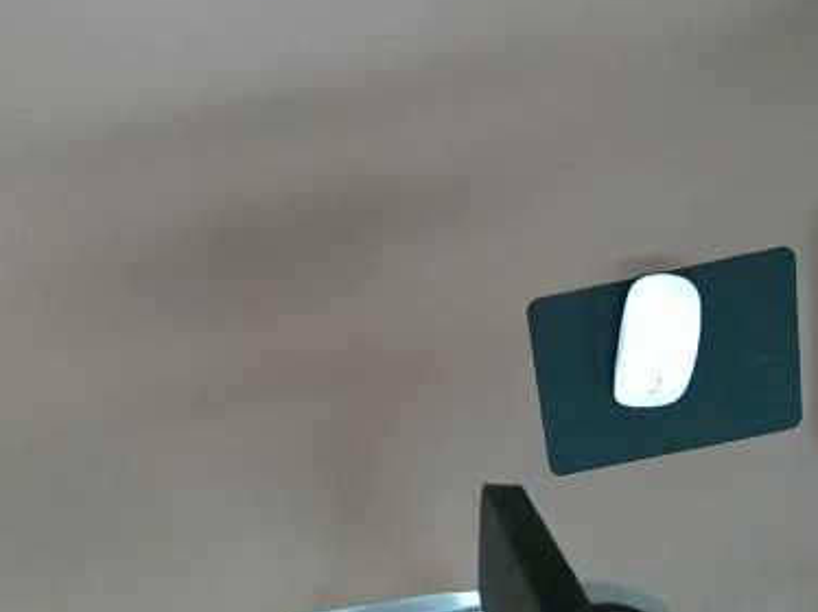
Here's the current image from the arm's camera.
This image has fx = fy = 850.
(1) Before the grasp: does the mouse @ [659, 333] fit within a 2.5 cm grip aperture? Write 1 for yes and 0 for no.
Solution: 0
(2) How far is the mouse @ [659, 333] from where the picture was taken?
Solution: approx. 635 mm
